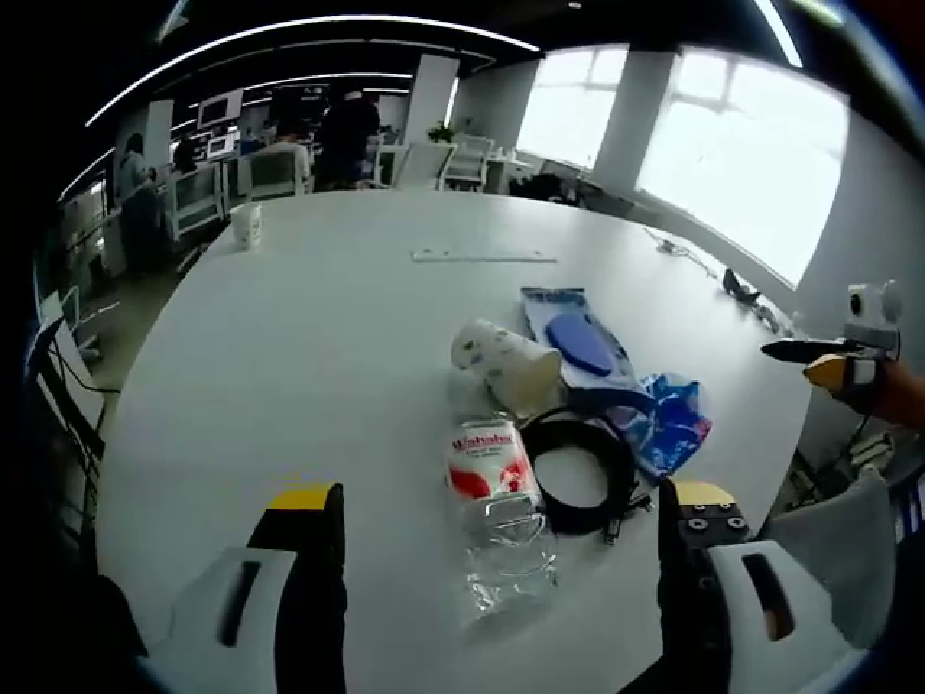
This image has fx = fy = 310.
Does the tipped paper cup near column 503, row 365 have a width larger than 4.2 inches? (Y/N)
N
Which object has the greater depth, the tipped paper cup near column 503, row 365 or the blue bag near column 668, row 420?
blue bag
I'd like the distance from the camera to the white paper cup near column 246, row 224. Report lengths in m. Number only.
0.395
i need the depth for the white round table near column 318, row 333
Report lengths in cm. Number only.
30.0
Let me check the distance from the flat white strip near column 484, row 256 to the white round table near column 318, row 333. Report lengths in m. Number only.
0.331
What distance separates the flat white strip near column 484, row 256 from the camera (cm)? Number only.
53.1
